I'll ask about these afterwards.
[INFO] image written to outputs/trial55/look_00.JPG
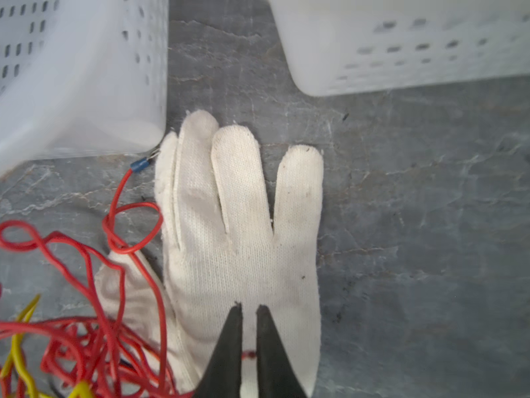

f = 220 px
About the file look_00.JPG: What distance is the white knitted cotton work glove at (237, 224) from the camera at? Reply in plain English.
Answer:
It's 0.13 meters away.
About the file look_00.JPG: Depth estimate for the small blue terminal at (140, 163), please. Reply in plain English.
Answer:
0.14 meters or so.
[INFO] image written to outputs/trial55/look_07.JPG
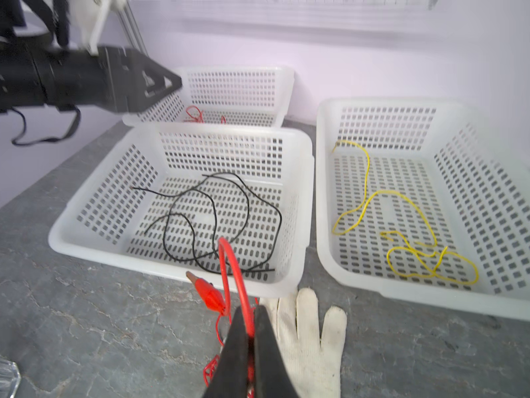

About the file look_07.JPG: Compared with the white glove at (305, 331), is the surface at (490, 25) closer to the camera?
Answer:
no
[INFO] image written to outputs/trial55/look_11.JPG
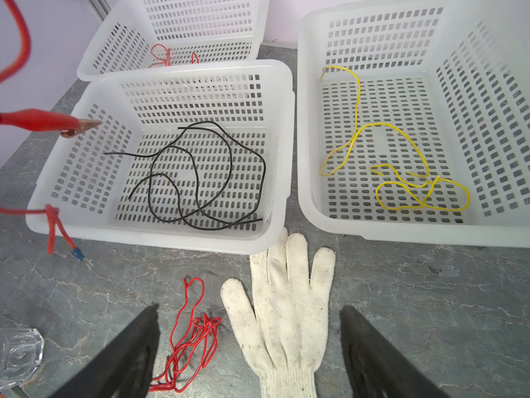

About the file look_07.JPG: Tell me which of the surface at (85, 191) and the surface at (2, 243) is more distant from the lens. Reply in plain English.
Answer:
Looks like the surface at (2, 243).
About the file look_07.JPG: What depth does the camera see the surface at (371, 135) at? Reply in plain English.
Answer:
0.47 meters from the camera.
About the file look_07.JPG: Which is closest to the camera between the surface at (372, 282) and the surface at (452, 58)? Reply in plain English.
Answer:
Looks like the surface at (372, 282).
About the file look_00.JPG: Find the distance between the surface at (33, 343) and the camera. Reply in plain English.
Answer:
It's 0.14 meters away.
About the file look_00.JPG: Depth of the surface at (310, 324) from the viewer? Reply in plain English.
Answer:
It's roughly 0.13 meters from the lens.
